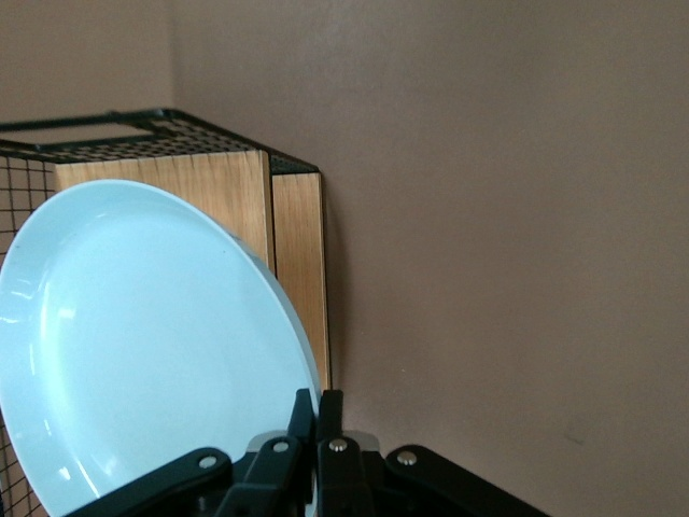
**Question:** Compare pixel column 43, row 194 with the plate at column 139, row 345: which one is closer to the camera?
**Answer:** the plate at column 139, row 345

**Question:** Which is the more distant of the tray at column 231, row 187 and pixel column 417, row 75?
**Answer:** pixel column 417, row 75

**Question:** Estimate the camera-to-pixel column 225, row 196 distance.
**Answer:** 26.4 centimeters

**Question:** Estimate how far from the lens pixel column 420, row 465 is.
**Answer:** 10.5 centimeters

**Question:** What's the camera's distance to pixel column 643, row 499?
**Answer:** 41.1 centimeters

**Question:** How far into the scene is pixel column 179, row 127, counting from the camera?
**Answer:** 19.9 centimeters

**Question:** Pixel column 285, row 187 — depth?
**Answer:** 40.2 centimeters

